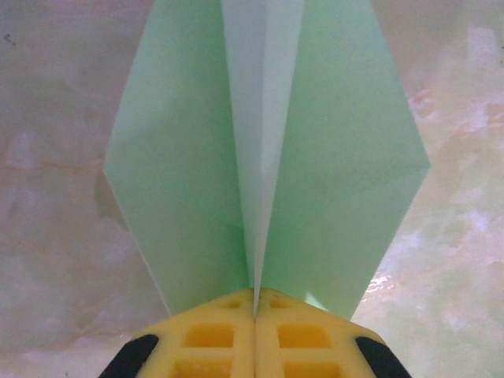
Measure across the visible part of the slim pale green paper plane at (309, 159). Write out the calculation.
Physical span ≈ 11.4 cm
Edge pixels: (106, 159), (427, 159)
Span in pixels = 427 - 106 = 321 px
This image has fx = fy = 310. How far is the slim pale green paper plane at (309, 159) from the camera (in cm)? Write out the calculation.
Depth = focal length * physical span / span in pixels = 310 * 11.4 / 321 = 11.0 cm
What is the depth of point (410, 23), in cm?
11.0
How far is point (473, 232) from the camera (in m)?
0.122
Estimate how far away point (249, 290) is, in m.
0.089
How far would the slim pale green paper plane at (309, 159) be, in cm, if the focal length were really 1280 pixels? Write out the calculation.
Depth = focal length * physical span / span in pixels = 1280 * 11.4 / 321 = 45.5 cm
